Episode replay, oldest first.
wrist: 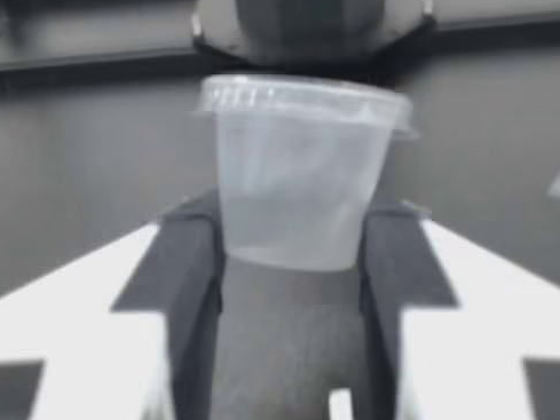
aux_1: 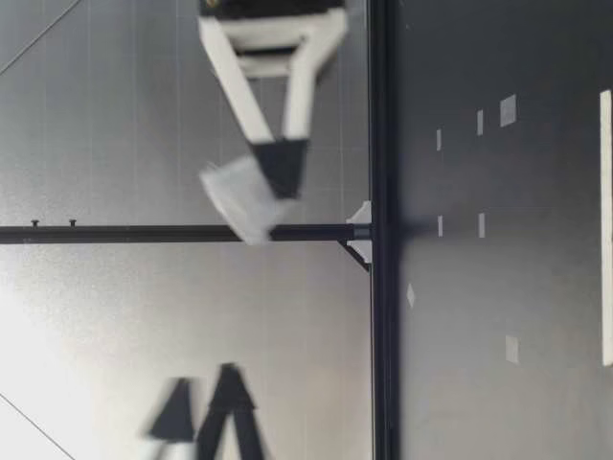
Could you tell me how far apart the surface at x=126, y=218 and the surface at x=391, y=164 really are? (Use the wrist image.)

17.3 centimetres

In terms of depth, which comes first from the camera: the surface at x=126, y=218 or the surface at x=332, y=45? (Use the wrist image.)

the surface at x=126, y=218

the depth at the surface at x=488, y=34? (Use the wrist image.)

59.2 centimetres

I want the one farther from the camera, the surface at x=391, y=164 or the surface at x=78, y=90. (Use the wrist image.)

the surface at x=78, y=90

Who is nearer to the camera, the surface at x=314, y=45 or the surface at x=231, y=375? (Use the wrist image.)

the surface at x=231, y=375

